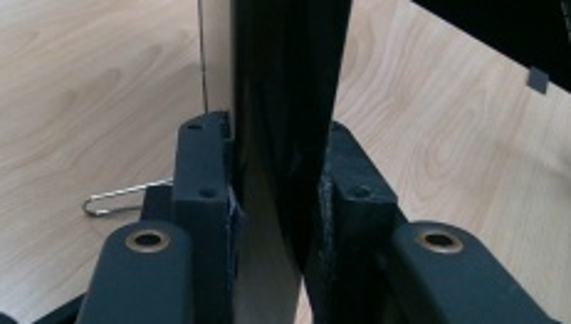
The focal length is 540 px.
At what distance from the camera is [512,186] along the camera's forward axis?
454 mm

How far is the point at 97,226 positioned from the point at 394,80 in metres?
0.315

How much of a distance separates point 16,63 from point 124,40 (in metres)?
0.087

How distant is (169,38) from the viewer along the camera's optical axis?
1.371 ft

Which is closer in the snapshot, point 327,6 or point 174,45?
point 327,6

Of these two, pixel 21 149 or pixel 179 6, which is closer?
pixel 21 149

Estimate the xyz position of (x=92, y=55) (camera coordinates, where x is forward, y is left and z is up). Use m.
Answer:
(0.371, 0.139, 0.077)

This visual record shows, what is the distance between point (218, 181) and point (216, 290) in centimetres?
1.7

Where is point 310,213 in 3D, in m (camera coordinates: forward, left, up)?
(0.087, -0.004, -0.008)

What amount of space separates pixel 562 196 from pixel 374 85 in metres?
0.174

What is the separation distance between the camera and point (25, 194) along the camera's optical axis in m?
0.275

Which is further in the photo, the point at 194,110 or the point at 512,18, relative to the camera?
the point at 512,18

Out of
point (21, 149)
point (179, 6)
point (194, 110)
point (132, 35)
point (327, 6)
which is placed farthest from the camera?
point (179, 6)

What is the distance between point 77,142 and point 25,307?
0.365 ft

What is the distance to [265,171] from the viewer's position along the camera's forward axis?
0.264ft

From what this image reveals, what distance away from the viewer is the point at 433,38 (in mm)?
591

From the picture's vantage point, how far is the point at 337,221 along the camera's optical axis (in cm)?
8.4

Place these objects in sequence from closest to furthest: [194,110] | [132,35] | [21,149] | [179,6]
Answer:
[21,149] < [194,110] < [132,35] < [179,6]

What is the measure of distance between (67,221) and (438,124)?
32.2 centimetres

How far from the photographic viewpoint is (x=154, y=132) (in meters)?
0.343

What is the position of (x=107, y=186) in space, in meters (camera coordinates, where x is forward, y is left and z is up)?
(0.301, 0.104, -0.014)

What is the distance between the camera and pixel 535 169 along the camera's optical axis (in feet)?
1.592

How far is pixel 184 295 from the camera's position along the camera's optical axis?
6.4 centimetres
